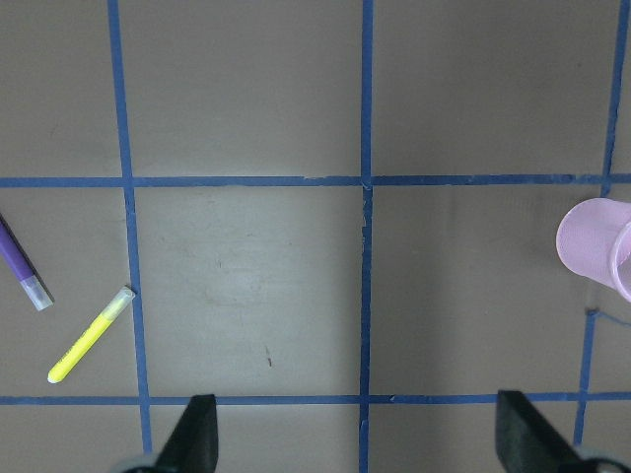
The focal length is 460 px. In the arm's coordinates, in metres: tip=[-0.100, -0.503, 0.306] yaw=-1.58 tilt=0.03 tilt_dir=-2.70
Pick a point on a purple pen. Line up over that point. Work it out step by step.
Purple pen: at (10, 250)
Going straight down, the gripper lands at: (329, 252)
Error right in the image ≈ -0.325 m
Error up in the image ≈ 0.010 m
Image right, in the arm's axes = (cos(yaw), sin(yaw)) = (cos(-1.58), sin(-1.58)) = (-0.009, -1.000)
Image up, in the arm's axes = (-sin(yaw), cos(yaw)) = (1.000, -0.009)
Move = error right · image right + error up · image up = -0.325 · (-0.009, -1.000) + 0.010 · (1.000, -0.009) = (0.013, 0.325) m
Target = tip + move = (-0.100, -0.503) + (0.013, 0.325) = (-0.087, -0.178) m
Length of the move = √(0.013² + 0.325²) = 0.325 m
Lined up already (within 0.02 m)? 0.325 ≥ 0.02, so no
